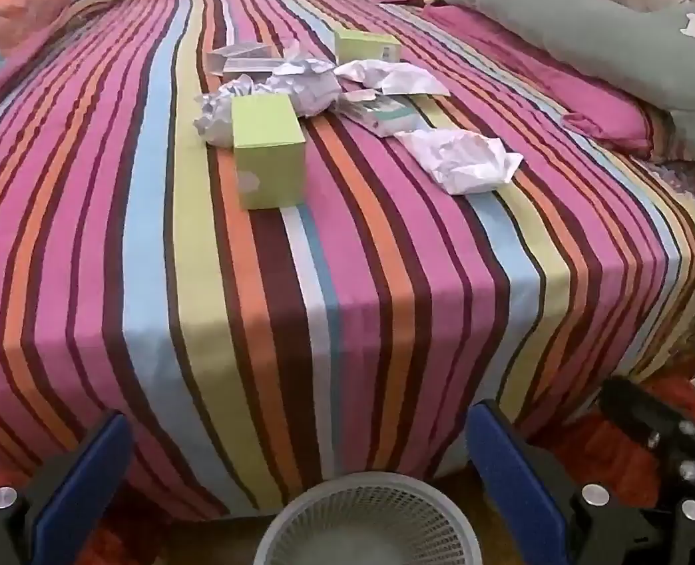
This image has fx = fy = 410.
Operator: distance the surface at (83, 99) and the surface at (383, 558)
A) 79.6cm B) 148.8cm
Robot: A
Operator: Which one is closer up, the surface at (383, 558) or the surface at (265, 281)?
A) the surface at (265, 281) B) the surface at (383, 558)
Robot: A
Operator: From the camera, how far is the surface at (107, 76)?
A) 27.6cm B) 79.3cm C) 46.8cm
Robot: C
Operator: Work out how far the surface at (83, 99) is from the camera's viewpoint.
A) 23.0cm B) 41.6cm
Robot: B
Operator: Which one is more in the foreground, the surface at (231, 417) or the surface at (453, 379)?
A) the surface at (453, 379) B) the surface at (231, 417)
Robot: B
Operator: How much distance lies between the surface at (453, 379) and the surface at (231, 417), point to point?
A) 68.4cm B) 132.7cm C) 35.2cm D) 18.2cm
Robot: D
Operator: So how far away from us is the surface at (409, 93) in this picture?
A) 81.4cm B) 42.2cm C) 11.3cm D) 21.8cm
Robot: B
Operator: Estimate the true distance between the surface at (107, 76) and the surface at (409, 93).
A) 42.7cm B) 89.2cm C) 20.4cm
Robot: A
